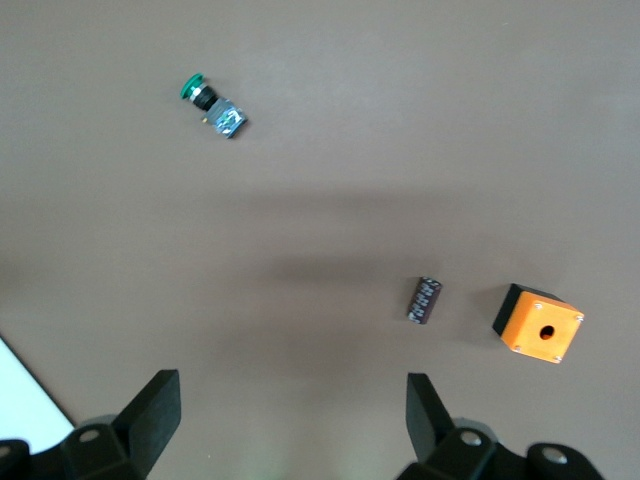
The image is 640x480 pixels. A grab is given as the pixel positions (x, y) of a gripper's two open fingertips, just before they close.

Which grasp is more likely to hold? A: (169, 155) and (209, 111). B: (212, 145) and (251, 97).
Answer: B

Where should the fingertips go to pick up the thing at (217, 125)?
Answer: [[200, 126], [230, 90]]

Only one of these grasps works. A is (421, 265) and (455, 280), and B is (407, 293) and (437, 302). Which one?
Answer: B

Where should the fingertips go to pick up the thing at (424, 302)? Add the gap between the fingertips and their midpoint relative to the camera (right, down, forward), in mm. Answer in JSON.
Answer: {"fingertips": [[404, 293], [438, 308]], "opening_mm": 56, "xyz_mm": [141, 84, 552]}

